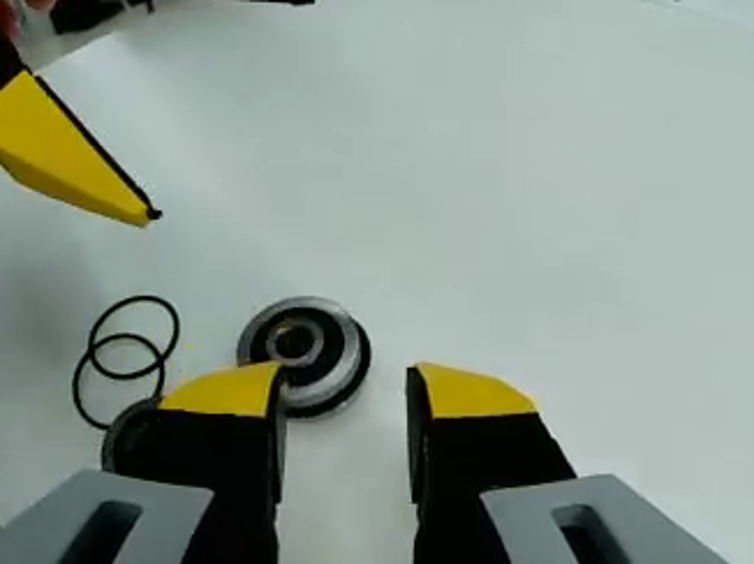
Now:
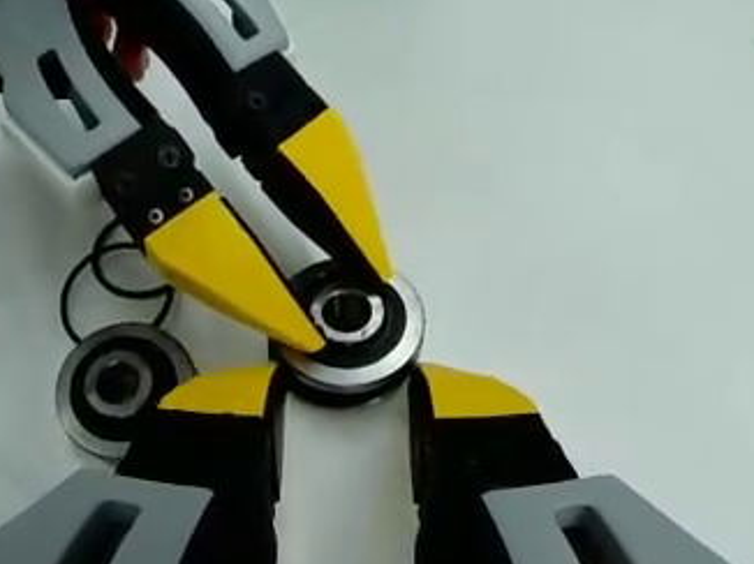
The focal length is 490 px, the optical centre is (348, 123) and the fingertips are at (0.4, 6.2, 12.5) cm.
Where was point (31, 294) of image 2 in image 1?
[45, 392]
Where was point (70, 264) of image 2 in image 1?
[73, 363]
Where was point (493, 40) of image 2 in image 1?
[393, 70]
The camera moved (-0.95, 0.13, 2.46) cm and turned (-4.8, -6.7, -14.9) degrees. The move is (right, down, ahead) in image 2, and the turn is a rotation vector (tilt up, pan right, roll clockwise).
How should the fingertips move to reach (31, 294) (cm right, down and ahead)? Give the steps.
Same point in image 1: (45, 392)
Lens distortion: too large to triangulate
Depth ≈ 14.3 cm
Right of the camera ≈ -11.5 cm
Down from the camera ≈ 6.2 cm
Offset = (right, down, depth) - fingertips = (-11.5, 6.2, 14.3) - (0.4, 6.2, 12.5) = (-11.9, 0.0, 1.8) cm
Between the fingers? no
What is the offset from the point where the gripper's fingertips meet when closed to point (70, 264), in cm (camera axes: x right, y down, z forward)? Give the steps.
Same point in image 1: (73, 363)
Lens distortion: too large to triangulate
Depth ≈ 15.6 cm
Right of the camera ≈ -10.3 cm
Down from the camera ≈ 5.3 cm
Offset = (right, down, depth) - fingertips = (-10.3, 5.3, 15.6) - (0.4, 6.2, 12.5) = (-10.7, -0.9, 3.1) cm
Between the fingers? no
